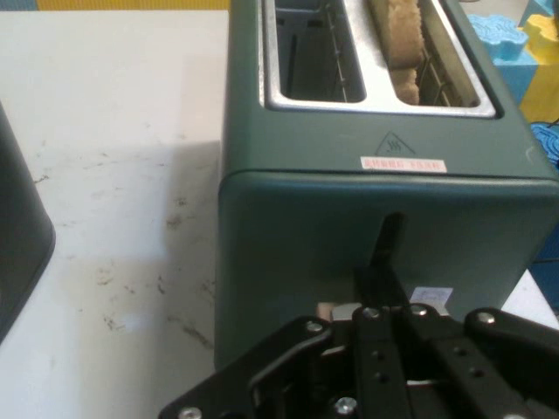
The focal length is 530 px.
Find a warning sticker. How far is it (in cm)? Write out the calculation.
Pixel: (404, 163)
Edges: (360, 163), (445, 167)
Size in the image = √((445 − 360)² + (167 − 163)²) = 85 px
Real size ≈ 3.0 cm
Distance from the camera = focal length × real size / size in the image = 530 × 3.0 / 85 = 18.7 cm
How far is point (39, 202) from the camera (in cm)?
31.8
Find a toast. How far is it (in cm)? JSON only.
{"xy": [403, 40], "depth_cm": 21.9}
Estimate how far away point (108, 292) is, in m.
0.323
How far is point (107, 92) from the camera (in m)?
0.462
